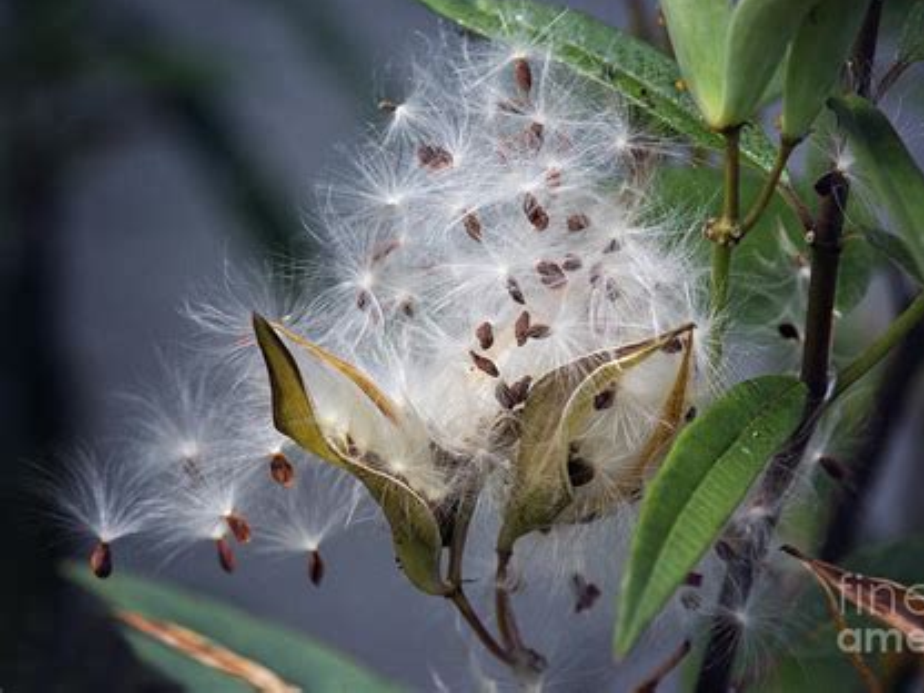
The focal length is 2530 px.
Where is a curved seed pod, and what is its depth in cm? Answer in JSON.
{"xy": [374, 478], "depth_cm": 52.9}
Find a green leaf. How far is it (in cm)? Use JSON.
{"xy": [702, 491], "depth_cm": 49.5}
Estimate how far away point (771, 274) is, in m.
0.622
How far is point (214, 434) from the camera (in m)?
0.599
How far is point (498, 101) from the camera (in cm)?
58.1
